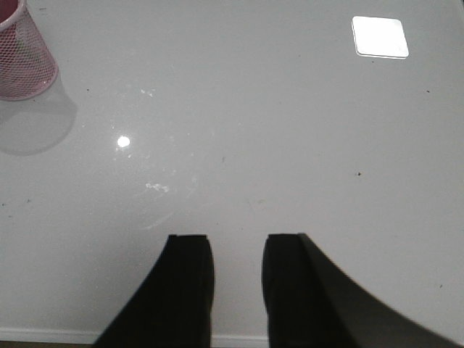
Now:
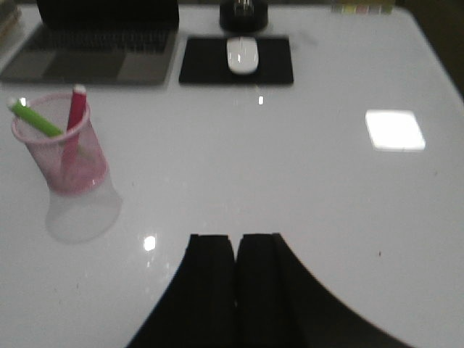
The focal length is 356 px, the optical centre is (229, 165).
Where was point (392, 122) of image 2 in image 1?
[381, 27]
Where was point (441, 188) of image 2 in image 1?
[422, 103]
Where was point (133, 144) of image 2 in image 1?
[86, 41]
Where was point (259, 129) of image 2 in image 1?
[234, 29]
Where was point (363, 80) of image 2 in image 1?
out of view
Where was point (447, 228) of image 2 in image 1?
[422, 145]
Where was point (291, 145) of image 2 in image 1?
[268, 50]
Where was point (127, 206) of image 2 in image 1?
[83, 115]
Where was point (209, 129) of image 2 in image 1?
[176, 26]
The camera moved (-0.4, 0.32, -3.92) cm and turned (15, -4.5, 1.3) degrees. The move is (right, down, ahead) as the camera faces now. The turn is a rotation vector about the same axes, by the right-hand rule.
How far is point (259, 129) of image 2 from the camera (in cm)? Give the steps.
In image 1: (234, 29)
Lens distortion: small
Without the rotation = (234, 29) rotated by (-15, 4.5, -1.3) degrees = (259, 128)
Disparity in y = 128 - 129 = -1 px, too small to triangulate
Depth: about 56.8 cm
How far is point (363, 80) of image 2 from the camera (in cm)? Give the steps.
In image 1: out of view, so can't triangulate
Depth: about 65.5 cm
